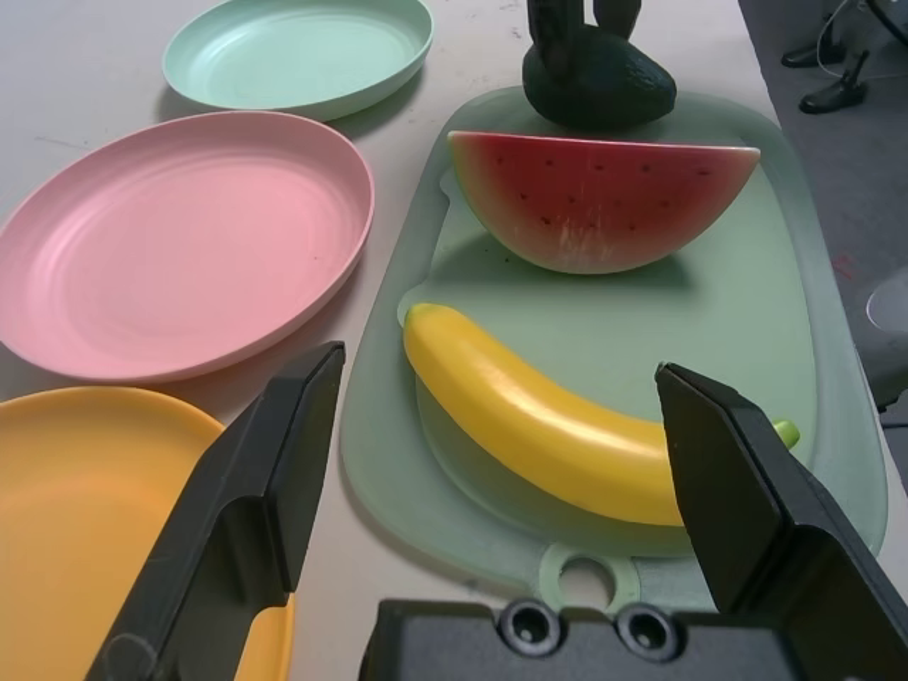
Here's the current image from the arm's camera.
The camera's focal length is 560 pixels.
Does the banana at <598, 457> fail to be nearer the lens than the avocado at <606, 85>? no
Which of the banana at <598, 457> or the avocado at <606, 85> would a wiper moving downward from the image's top border reach sooner? the avocado
